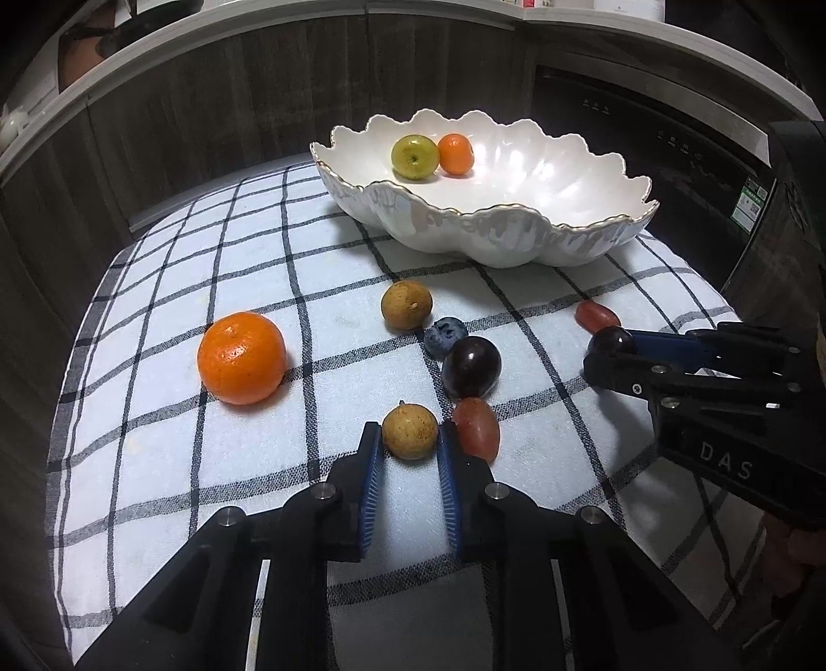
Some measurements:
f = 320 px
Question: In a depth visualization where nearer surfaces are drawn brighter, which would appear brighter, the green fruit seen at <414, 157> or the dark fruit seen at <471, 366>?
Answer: The dark fruit

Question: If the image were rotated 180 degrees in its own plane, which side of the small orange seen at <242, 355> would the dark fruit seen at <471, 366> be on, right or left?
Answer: Left

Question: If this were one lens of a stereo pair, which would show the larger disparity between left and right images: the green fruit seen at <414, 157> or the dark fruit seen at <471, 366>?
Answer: The dark fruit

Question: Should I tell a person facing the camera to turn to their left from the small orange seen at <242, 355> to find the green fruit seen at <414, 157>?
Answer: Yes

